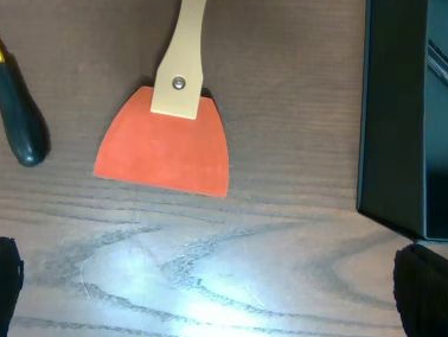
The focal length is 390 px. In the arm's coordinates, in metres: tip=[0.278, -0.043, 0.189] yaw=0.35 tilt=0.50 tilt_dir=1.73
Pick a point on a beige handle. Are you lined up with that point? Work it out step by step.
Beige handle: at (179, 71)
Going straight down, the gripper lands at: (181, 181)
Gap right in the picture ≈ -0.003 m
Gap up in the picture ≈ 0.079 m
Picture right, in the arm's axes = (cos(yaw), sin(yaw)) = (cos(0.35), sin(0.35)) = (0.939, 0.343)
Picture up, in the arm's axes = (-sin(yaw), cos(yaw)) = (-0.343, 0.939)
Move = gap right * picture right + gap up * picture up = -0.003 * (0.939, 0.343) + 0.079 * (-0.343, 0.939) = (-0.030, 0.073) m
New position = tip + move = (0.278, -0.043) + (-0.030, 0.073) = (0.248, 0.030) m
Length of the move = sqrt((-0.030)^2 + 0.073^2) = 0.079 m
Lined up (within 0.02 m)? 0.079 >= 0.02, so no
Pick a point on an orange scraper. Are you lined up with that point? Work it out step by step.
Orange scraper: at (164, 148)
Going straight down, the gripper lands at: (181, 181)
Gap right in the picture ≈ -0.014 m
Gap up in the picture ≈ 0.024 m
Picture right, in the arm's axes = (cos(yaw), sin(yaw)) = (cos(0.35), sin(0.35)) = (0.939, 0.343)
Picture up, in the arm's axes = (-sin(yaw), cos(yaw)) = (-0.343, 0.939)
Move = gap right * picture right + gap up * picture up = -0.014 * (0.939, 0.343) + 0.024 * (-0.343, 0.939) = (-0.021, 0.018) m
New position = tip + move = (0.278, -0.043) + (-0.021, 0.018) = (0.257, -0.025) m
Length of the move = sqrt((-0.021)^2 + 0.018^2) = 0.028 m
Lined up (within 0.02 m)? 0.028 >= 0.02, so no
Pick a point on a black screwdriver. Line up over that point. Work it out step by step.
Black screwdriver: at (21, 120)
Going straight down, the gripper lands at: (181, 181)
Gap right in the picture ≈ -0.111 m
Gap up in the picture ≈ 0.042 m
Picture right, in the arm's axes = (cos(yaw), sin(yaw)) = (cos(0.35), sin(0.35)) = (0.939, 0.343)
Picture up, in the arm's axes = (-sin(yaw), cos(yaw)) = (-0.343, 0.939)
Move = gap right * picture right + gap up * picture up = -0.111 * (0.939, 0.343) + 0.042 * (-0.343, 0.939) = (-0.119, 0.001) m
New position = tip + move = (0.278, -0.043) + (-0.119, 0.001) = (0.159, -0.042) m
Length of the move = sqrt((-0.119)^2 + 0.001^2) = 0.119 m
Already lined up (within 0.02 m)? 0.119 >= 0.02, so no
